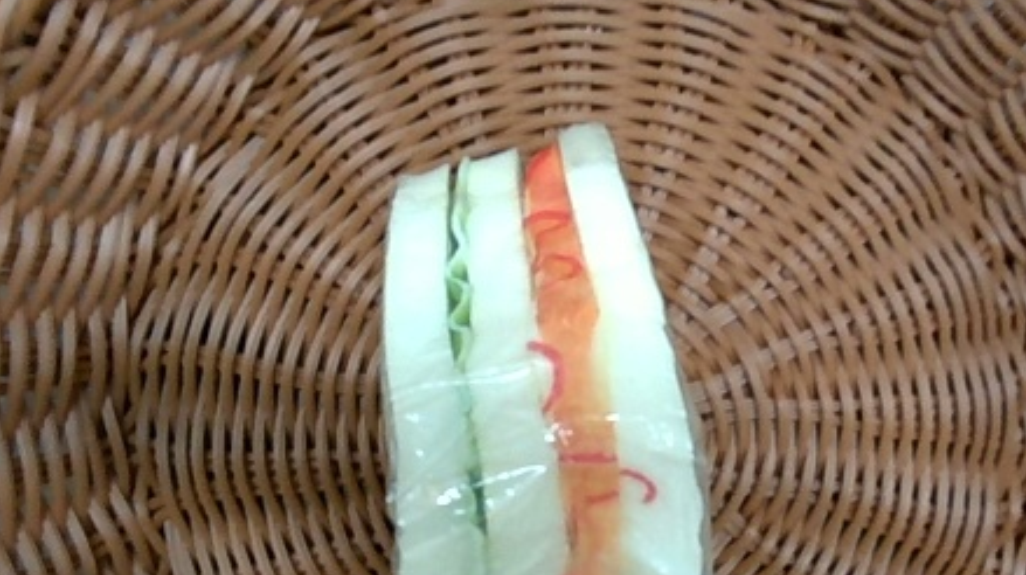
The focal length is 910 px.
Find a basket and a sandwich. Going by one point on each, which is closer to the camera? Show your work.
Basket: at (994, 244), depth ≈ 22.1 cm
Sandwich: at (550, 454), depth ≈ 14.3 cm
Compare the depths: 14.3 < 22.1
Closer: sandwich
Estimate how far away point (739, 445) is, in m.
0.221
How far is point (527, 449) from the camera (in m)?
0.143
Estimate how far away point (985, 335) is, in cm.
22.2
